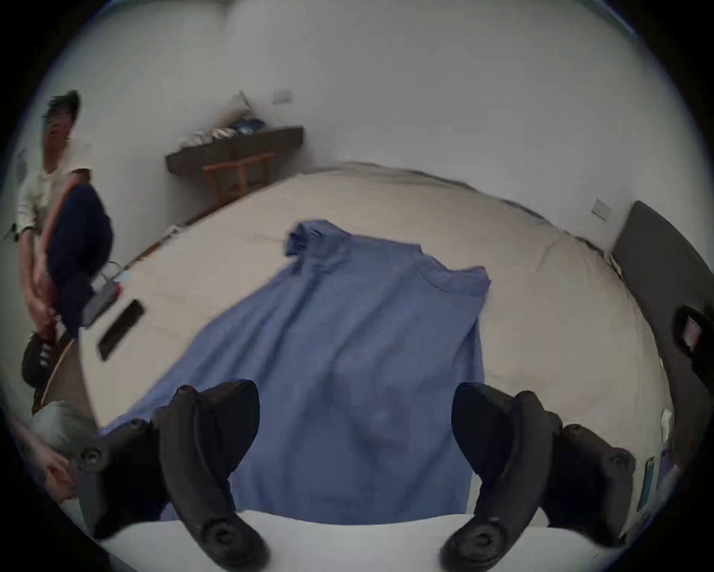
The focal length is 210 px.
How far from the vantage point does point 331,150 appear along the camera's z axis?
1185mm

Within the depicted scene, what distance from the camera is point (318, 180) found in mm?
779

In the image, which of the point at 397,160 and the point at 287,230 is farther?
the point at 397,160

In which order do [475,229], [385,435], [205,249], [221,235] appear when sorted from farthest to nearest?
[475,229] → [221,235] → [205,249] → [385,435]

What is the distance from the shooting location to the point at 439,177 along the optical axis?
1026 millimetres

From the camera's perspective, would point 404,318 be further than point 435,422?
Yes

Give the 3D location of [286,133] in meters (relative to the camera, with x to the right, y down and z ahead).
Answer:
(-0.423, -0.924, 1.009)

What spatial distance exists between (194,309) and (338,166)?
996mm

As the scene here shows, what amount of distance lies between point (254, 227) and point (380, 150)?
981 millimetres

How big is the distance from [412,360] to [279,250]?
323 mm

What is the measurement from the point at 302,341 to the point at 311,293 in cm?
8.9

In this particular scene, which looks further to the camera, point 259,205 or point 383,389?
point 259,205

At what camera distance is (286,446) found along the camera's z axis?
165 millimetres

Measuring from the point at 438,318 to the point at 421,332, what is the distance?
0.137 ft

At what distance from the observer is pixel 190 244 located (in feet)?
1.37

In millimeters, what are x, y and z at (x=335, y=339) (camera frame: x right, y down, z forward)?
(-27, 67, 266)

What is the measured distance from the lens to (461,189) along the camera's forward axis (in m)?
0.89

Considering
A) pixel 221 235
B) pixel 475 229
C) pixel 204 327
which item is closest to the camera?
pixel 204 327

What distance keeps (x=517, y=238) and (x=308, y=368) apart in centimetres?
71.5

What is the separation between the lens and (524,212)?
0.81m

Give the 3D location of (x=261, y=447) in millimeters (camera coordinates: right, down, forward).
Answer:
(-97, 163, 159)

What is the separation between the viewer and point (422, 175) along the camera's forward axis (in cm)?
99.2

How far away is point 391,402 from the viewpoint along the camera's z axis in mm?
208
